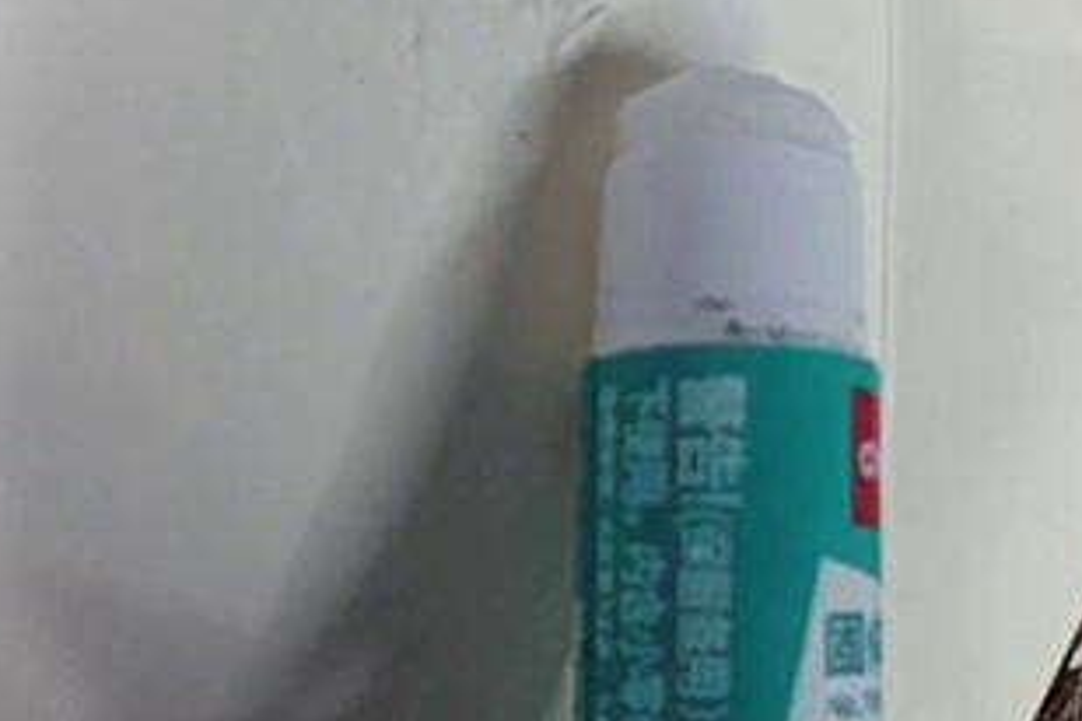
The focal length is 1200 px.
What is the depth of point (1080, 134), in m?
0.14
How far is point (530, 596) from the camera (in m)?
0.10
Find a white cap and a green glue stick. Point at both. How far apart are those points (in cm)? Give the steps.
White cap: at (733, 190), depth ≈ 8.8 cm
Green glue stick: at (733, 418), depth ≈ 8.3 cm
Difference in the image plane ≈ 1.6 cm
Depth difference = 8.8 - 8.3 = 0.5 cm
Distance = sqrt(difference in the image plane^2 + depth difference^2) = sqrt(1.6^2 + 0.5^2) = 1.7 cm
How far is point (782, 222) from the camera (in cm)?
8.8
